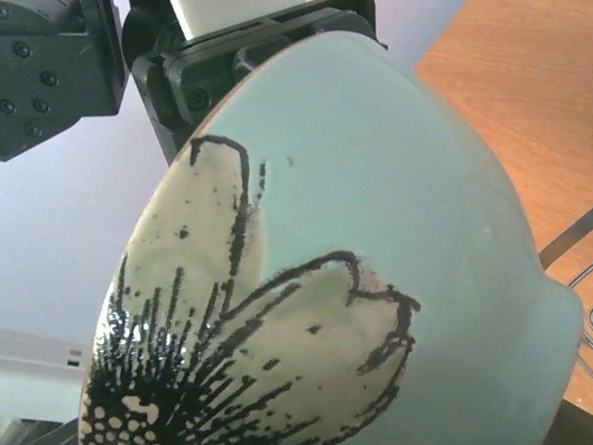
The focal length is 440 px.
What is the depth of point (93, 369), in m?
0.064
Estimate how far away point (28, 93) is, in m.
0.197
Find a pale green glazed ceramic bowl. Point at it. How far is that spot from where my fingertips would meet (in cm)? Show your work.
Where the fingertips would meet: at (338, 422), depth ≈ 9.5 cm
Pale green glazed ceramic bowl: at (417, 336), depth ≈ 6.7 cm
Ahead = object depth − fingertip depth = 6.7 − 9.5 = -2.8 cm
Right of the fingertips ≈ 1.2 cm
Down from the fingertips ≈ -2.3 cm
Straight-line distance = √(ahead² + right² + down²) = √((-2.8)² + 1.2² + (-2.3)²) = 3.8 cm
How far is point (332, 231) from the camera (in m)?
0.062
